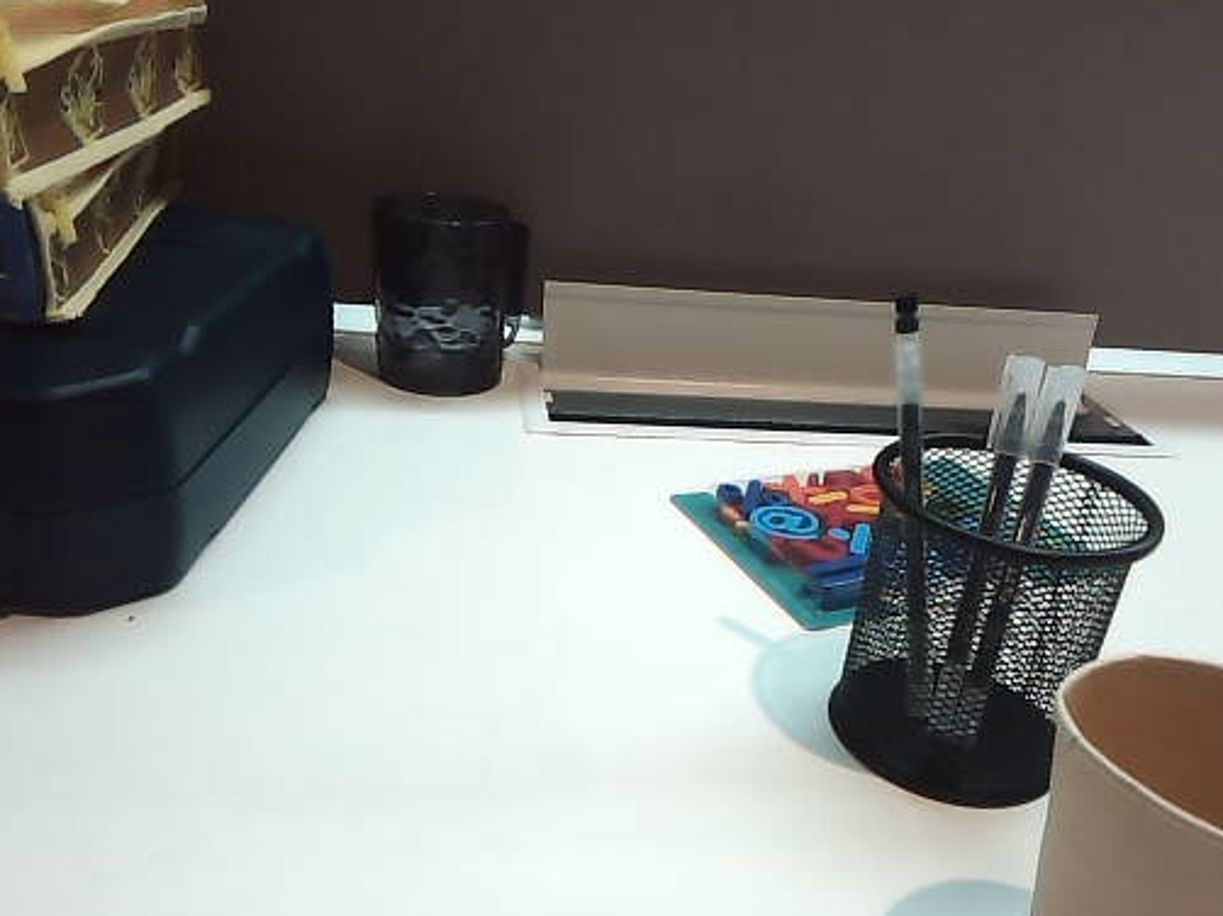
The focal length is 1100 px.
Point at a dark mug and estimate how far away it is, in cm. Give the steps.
Pixel: (444, 295)
Opposite edges: (450, 196), (450, 395)
Apparent span = 395 − 196 = 199 px
Actual span ≈ 11.6 cm
Distance from the camera = focal length × actual span / apparent span = 1100 × 11.6 / 199 = 64.1 cm
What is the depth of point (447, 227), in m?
0.602
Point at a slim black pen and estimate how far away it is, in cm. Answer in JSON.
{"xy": [909, 391], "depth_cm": 36.4}
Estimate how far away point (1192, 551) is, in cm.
55.8
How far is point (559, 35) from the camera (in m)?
0.634
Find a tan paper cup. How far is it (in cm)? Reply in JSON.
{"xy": [1209, 880], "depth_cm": 22.7}
